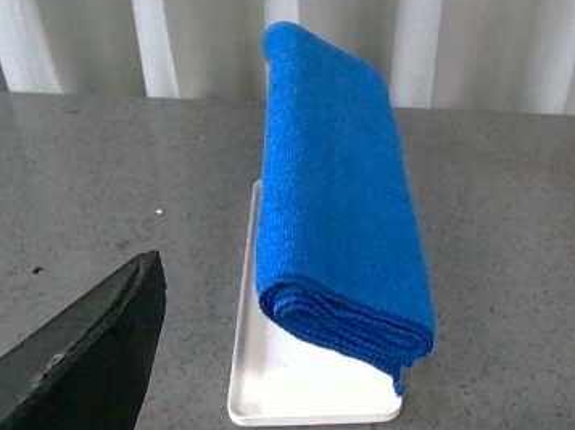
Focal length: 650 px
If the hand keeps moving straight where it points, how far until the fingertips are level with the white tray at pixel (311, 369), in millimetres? The white tray at pixel (311, 369) lies ahead of the gripper tips, along the gripper axis, by 217 millimetres.
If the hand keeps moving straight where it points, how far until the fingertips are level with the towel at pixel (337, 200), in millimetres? The towel at pixel (337, 200) lies ahead of the gripper tips, along the gripper axis, by 215 millimetres.
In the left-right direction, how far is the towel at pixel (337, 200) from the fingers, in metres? Relative to the jaws, the side-to-side position of the towel at pixel (337, 200) is 0.021 metres left.
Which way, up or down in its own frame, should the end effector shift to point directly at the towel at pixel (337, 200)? In gripper coordinates, pointing straight at the towel at pixel (337, 200) requires the gripper to move down.
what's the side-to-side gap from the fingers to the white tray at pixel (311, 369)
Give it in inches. Relative to the jaws, the side-to-side position of the white tray at pixel (311, 369) is 1.6 inches left.
